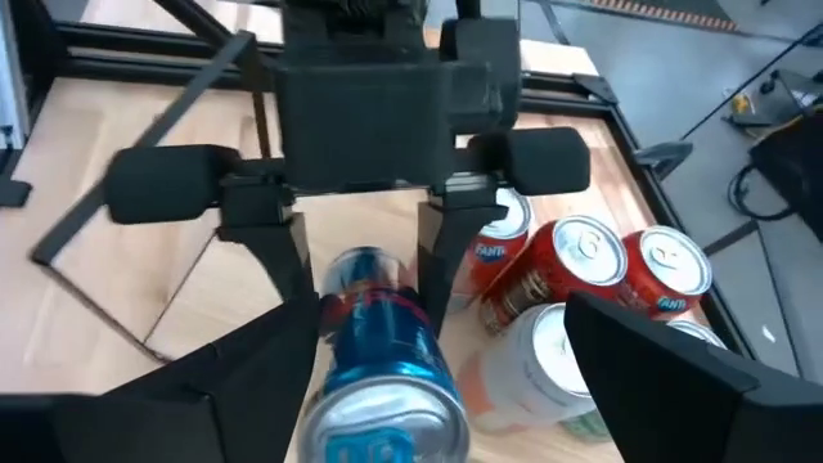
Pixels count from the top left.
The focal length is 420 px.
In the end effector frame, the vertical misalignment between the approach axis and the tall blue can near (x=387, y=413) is three centimetres down.
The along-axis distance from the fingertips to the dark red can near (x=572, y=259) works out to fifteen centimetres.
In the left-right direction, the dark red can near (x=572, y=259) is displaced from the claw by ten centimetres right.
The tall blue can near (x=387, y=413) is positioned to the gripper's left.
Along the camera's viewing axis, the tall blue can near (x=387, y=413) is eleven centimetres out.
